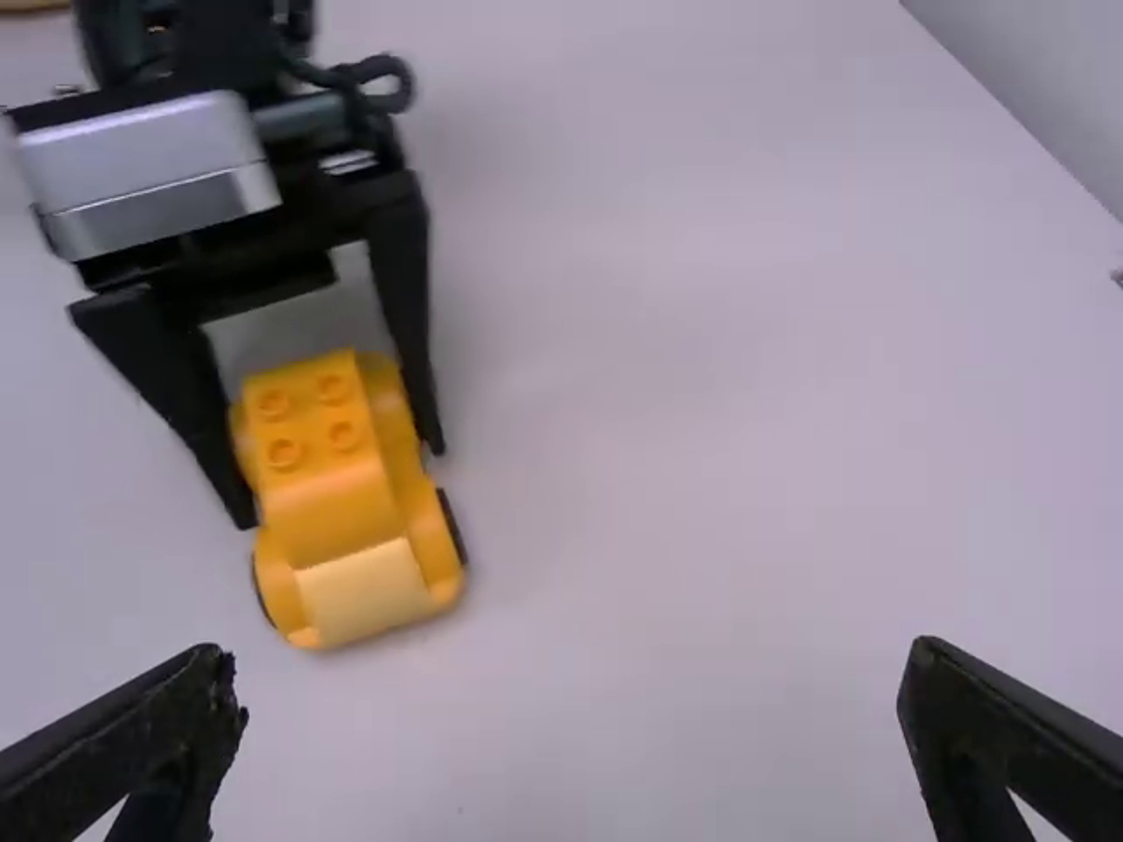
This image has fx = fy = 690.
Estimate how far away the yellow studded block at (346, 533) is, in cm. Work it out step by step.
Real span ≈ 8.3 cm
Edge pixels: (290, 366), (379, 632)
Span in the image = sqrt((379 - 290)^2 + (632 - 366)^2) = 280 px
Distance = focal length * real span / span in the image = 690 * 8.3 / 280 = 20.5 cm
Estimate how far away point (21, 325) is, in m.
0.27
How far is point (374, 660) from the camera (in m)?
0.21
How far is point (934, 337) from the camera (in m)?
0.29
